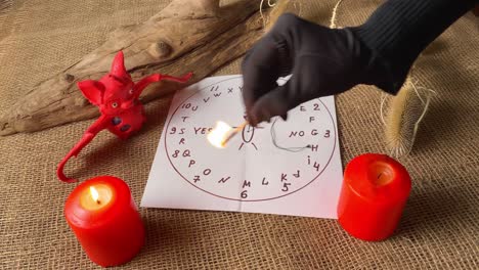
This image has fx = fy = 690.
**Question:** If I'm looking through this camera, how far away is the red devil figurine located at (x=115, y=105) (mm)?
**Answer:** About 794 millimetres.

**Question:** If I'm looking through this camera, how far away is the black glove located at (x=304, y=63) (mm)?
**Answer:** About 643 millimetres.

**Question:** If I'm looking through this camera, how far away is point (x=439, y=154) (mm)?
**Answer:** About 786 millimetres.

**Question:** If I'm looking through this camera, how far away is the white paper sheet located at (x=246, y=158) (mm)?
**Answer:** About 804 millimetres.

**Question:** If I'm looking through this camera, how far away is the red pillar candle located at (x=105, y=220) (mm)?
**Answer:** About 675 millimetres.

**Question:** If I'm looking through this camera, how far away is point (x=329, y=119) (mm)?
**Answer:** About 837 millimetres.

